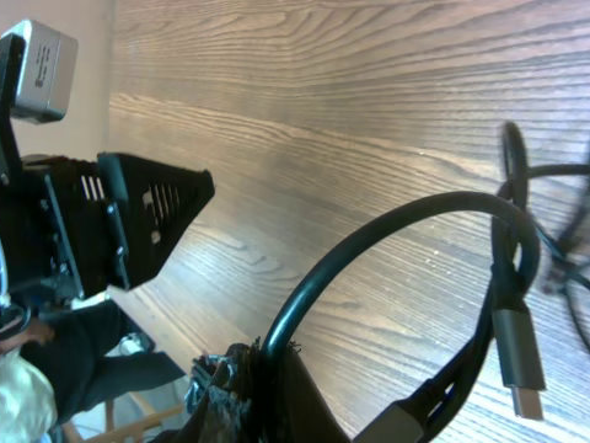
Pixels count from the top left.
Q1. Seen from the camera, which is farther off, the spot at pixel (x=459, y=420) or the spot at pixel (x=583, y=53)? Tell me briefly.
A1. The spot at pixel (x=459, y=420) is farther.

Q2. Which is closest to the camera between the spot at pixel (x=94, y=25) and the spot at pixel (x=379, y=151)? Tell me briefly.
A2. The spot at pixel (x=379, y=151) is in front.

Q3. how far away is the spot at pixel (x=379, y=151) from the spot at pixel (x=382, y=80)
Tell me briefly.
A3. Roughly 6.6 centimeters in a straight line.

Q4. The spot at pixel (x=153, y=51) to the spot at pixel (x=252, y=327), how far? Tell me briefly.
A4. 47.8 centimeters

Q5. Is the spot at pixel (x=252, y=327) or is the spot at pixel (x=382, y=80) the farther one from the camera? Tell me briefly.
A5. My answer is the spot at pixel (x=252, y=327).

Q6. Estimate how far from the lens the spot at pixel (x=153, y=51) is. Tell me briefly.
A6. I'd estimate 65.0 centimeters.

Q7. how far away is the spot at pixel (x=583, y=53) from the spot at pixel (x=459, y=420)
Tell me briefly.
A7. 29.9 centimeters

